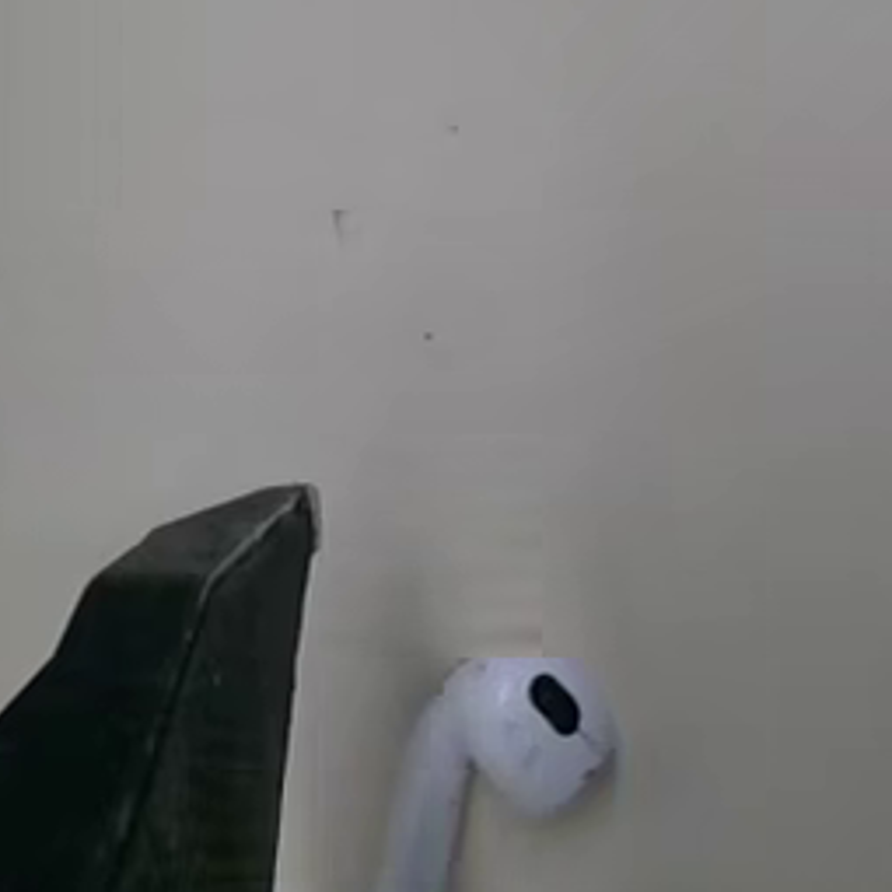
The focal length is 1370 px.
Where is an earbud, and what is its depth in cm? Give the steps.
Position in the image: (515, 718)
Opposite edges: (383, 867), (581, 669)
Span in pixels = sqrt((581 - 383)^2 + (867 - 669)^2) = 280 px
Real span ≈ 2.8 cm
Depth = focal length * real span / span in pixels = 1370 * 2.8 / 280 = 13.7 cm
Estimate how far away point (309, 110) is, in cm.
15.1
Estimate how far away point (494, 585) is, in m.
0.144
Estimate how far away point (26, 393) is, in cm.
14.8
